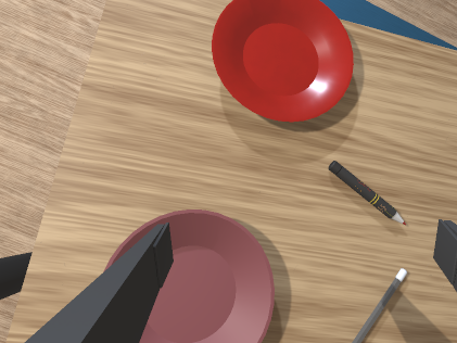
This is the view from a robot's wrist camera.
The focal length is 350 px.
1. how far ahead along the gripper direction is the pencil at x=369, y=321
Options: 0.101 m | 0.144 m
0.144 m
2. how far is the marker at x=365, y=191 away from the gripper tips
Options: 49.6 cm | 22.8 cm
22.8 cm
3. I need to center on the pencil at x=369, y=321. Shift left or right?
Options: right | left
right
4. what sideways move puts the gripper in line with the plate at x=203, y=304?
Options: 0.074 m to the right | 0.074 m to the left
0.074 m to the left
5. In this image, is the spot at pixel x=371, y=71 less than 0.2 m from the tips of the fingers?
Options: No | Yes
No
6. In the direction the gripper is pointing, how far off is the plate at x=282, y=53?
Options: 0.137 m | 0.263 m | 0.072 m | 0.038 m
0.263 m
